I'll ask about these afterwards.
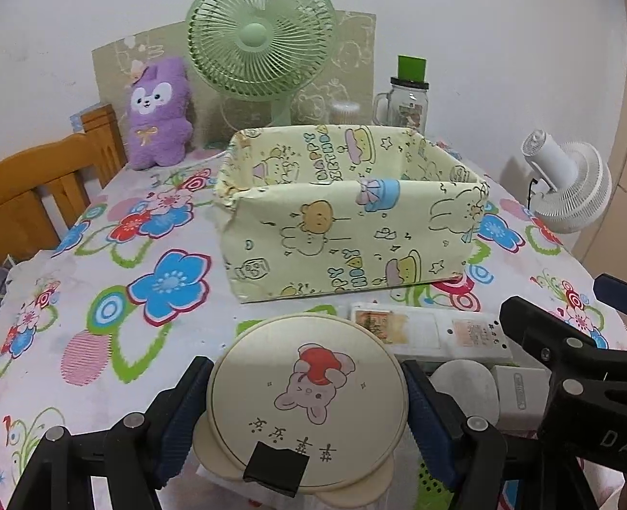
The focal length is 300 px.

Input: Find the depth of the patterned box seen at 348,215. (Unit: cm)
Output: 18.5
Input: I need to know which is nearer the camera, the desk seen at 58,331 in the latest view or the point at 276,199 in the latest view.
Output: point at 276,199 in the latest view
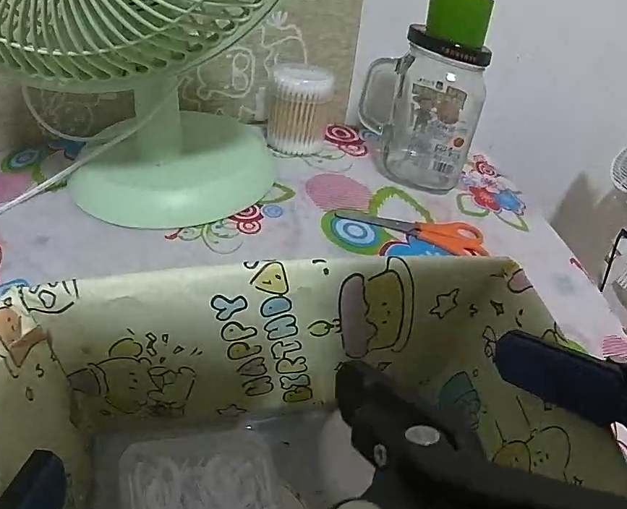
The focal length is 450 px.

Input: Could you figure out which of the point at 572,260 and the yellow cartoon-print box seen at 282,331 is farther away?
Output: point at 572,260
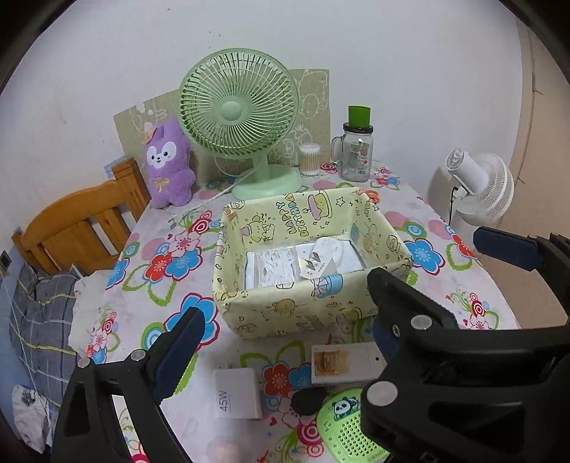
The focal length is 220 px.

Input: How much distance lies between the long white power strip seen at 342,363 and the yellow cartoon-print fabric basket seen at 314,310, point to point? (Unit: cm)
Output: 6.6
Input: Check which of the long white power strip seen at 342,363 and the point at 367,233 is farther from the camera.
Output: point at 367,233
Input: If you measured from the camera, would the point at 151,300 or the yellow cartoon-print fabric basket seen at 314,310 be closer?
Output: yellow cartoon-print fabric basket seen at 314,310
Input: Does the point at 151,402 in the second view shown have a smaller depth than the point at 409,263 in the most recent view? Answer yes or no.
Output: Yes
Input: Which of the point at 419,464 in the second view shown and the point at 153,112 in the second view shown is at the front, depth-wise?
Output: point at 419,464 in the second view shown
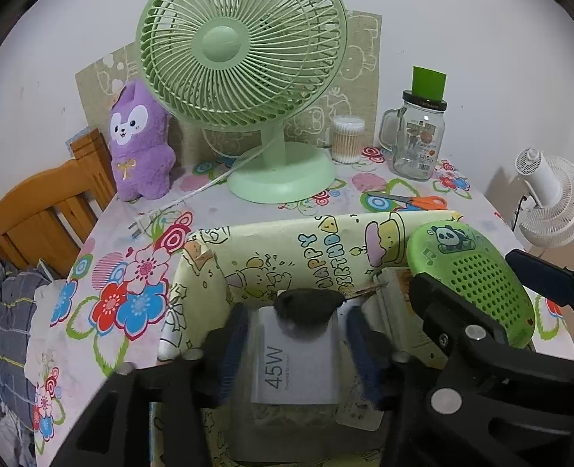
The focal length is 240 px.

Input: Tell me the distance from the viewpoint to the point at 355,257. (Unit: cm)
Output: 16.4
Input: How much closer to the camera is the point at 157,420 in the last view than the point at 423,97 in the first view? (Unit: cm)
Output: 39.9
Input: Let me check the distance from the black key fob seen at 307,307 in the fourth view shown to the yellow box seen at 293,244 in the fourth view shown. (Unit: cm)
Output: 4.5
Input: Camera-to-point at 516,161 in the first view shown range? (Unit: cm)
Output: 72.5
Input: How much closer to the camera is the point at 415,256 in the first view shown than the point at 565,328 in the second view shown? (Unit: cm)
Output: 8.4
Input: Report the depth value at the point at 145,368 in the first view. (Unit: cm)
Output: 18.1
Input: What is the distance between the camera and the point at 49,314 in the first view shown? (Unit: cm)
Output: 21.5
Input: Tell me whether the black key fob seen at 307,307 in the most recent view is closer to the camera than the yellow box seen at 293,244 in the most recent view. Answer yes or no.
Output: Yes
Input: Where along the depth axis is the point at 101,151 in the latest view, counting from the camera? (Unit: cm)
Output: 36.8
